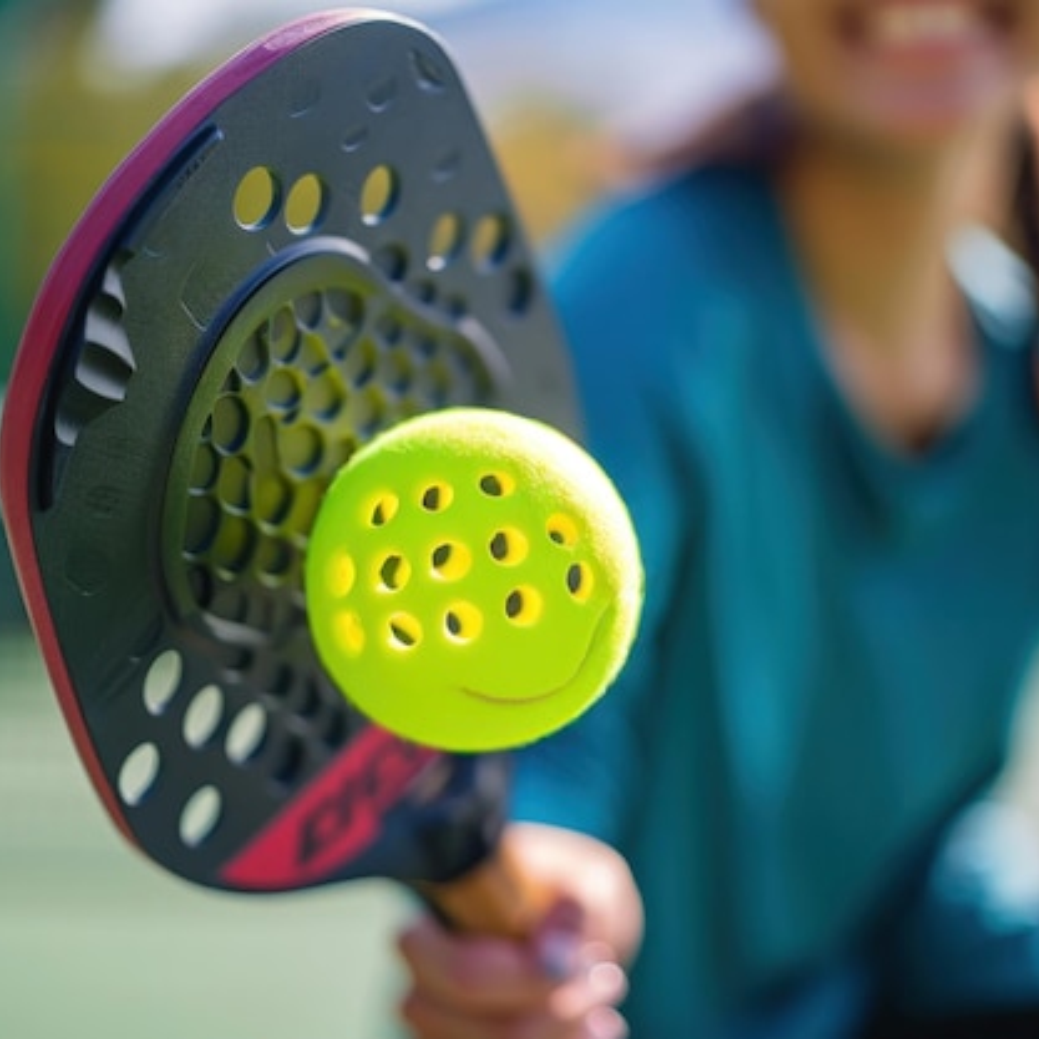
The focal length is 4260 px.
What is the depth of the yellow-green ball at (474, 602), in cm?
88.8
